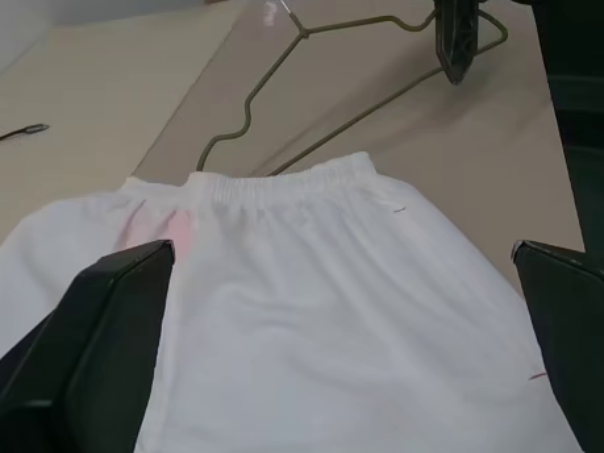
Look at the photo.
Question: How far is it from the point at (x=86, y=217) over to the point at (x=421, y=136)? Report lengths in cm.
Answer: ~30.7 cm.

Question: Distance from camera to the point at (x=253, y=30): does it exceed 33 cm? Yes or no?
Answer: Yes.

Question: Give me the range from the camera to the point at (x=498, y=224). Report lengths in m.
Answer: ~0.375 m.

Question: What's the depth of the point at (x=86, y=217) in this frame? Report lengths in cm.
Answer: ~46.0 cm.

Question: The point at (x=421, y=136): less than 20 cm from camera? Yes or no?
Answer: No.

